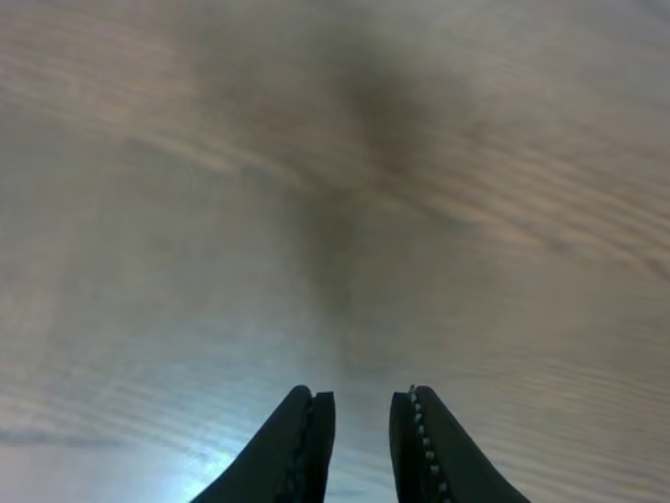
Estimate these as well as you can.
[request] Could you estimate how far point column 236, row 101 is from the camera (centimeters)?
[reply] 32 centimeters
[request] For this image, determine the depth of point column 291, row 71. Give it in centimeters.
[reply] 33 centimeters
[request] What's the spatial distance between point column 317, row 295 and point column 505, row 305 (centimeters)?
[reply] 13 centimeters
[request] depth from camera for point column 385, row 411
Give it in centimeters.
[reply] 29 centimeters
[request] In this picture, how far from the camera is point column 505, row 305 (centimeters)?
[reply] 31 centimeters
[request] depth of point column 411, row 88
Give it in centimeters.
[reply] 33 centimeters
